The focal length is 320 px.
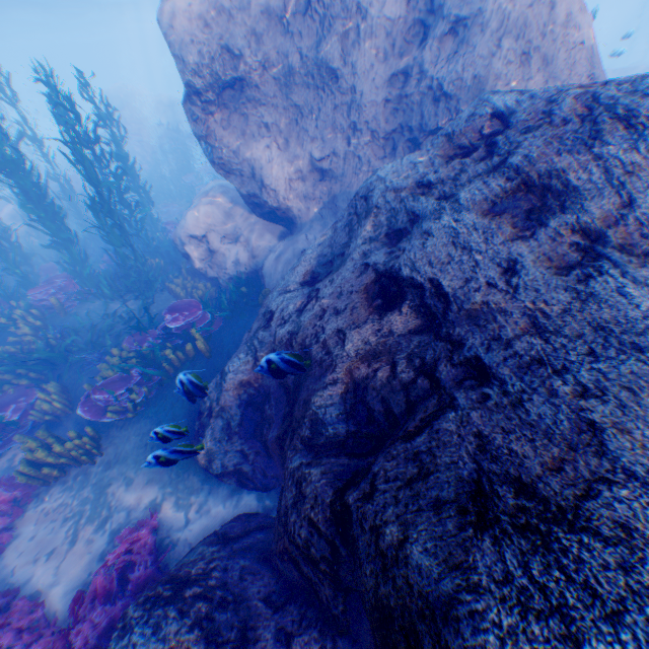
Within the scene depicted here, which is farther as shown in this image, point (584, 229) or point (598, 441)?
point (584, 229)

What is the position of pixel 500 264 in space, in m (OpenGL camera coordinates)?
(1.89, 0.65, -3.49)

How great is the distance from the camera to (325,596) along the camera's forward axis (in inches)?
127

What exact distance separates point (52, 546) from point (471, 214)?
8220mm

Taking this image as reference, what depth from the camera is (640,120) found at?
3.38 metres

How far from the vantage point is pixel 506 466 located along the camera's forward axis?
220 centimetres

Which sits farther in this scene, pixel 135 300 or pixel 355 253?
pixel 135 300

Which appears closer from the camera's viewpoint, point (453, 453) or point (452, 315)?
point (453, 453)

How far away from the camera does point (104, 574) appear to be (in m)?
4.52

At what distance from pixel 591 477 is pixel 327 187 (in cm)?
838

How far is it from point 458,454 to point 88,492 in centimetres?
682

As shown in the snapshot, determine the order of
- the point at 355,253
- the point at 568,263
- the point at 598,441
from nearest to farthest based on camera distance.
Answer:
the point at 598,441
the point at 568,263
the point at 355,253

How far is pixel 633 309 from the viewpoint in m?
2.58

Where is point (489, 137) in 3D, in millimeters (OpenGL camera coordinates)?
(2323, 2637, -4574)

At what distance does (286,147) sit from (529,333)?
309 inches

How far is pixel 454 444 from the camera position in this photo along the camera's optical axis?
8.34 feet

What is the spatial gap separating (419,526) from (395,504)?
295 mm

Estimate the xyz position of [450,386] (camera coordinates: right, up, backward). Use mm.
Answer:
(1217, -601, -3129)

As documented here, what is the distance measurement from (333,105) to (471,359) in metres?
7.55

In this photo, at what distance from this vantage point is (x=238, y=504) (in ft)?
17.2

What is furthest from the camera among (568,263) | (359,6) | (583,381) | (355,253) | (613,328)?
(359,6)

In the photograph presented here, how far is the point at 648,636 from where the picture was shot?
137cm

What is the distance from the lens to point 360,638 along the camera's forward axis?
301 cm
